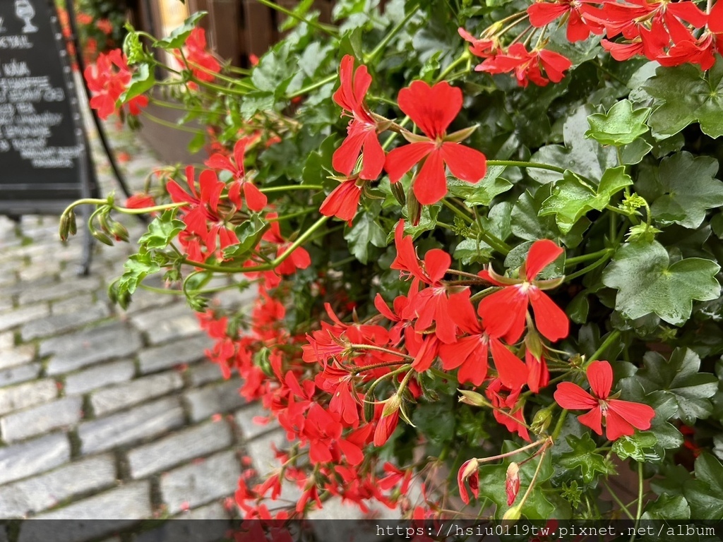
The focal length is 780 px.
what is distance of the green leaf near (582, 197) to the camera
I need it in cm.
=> 31.5 centimeters
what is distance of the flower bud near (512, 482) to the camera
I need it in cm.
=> 29.0 centimeters
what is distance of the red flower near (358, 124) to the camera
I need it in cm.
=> 28.0 centimeters
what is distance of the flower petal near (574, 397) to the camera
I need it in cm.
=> 30.4 centimeters
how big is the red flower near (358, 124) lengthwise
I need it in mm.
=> 44 millimeters
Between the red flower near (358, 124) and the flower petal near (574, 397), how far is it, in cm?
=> 13.5 centimeters
